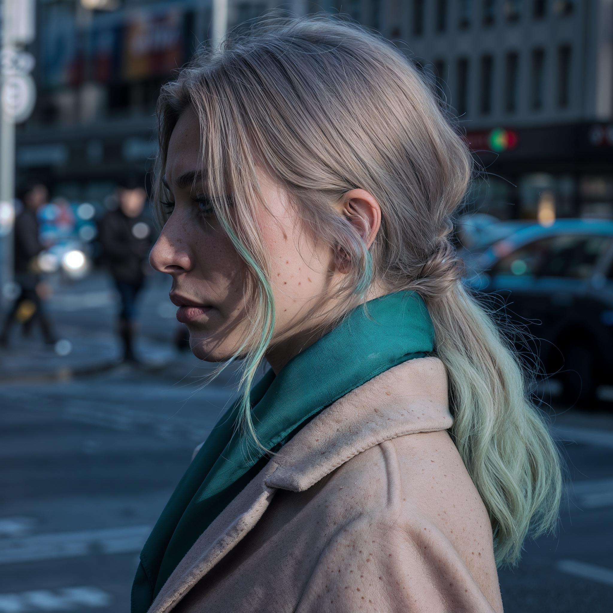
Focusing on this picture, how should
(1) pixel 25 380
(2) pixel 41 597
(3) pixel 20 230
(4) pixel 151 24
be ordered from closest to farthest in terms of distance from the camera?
1. (2) pixel 41 597
2. (1) pixel 25 380
3. (3) pixel 20 230
4. (4) pixel 151 24

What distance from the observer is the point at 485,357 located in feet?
5.12

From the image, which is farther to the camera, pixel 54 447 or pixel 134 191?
pixel 134 191

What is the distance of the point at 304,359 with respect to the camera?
1408 millimetres

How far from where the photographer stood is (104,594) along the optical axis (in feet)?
13.8

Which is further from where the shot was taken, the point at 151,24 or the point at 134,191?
the point at 151,24

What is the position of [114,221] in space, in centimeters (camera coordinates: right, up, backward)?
(-241, 107, -1128)

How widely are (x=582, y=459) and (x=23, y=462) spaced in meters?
4.23

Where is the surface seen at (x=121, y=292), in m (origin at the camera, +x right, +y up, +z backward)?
(-2.36, 0.18, -11.52)

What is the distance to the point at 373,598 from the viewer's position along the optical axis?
1.08m

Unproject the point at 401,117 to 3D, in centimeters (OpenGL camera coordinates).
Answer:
(15, 30, -141)

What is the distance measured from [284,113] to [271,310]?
30 cm

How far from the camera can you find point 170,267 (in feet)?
4.95

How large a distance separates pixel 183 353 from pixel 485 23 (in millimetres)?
24830

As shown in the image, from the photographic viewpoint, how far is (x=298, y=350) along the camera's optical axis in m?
1.50

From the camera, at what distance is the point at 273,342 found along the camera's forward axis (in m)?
1.49

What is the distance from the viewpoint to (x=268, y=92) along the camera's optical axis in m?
1.37

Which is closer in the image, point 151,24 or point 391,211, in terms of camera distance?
point 391,211

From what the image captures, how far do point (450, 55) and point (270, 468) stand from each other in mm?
34534

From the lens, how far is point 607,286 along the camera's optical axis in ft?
29.5

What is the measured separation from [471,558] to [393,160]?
1.99 ft

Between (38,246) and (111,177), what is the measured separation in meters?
33.5

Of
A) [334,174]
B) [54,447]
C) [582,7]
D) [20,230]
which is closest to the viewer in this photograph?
[334,174]
